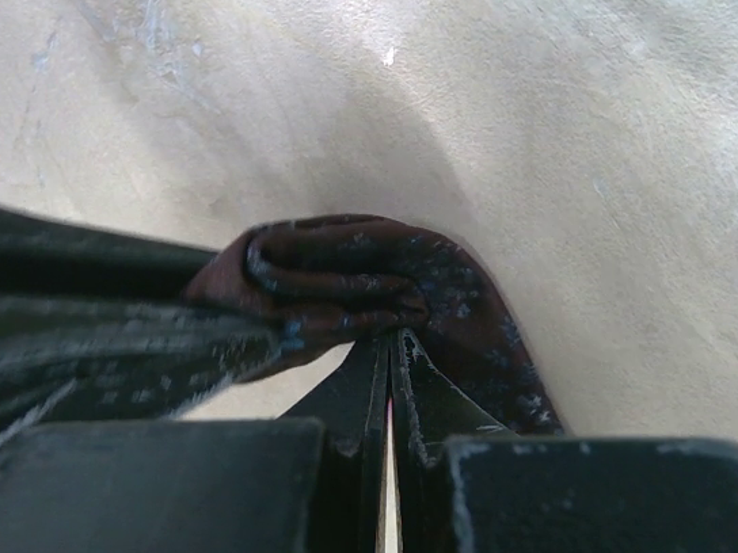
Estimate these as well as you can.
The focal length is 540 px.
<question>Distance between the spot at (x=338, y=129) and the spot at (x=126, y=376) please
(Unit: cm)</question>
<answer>About 9 cm.</answer>
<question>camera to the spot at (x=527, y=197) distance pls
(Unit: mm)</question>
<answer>Looks like 128 mm.</answer>
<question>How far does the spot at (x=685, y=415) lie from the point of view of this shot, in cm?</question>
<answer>Around 13 cm.</answer>
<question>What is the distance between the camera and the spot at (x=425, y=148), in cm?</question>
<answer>Depth: 14 cm.</answer>
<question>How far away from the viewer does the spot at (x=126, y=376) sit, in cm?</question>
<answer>Around 9 cm.</answer>
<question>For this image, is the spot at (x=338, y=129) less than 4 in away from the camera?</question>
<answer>no</answer>
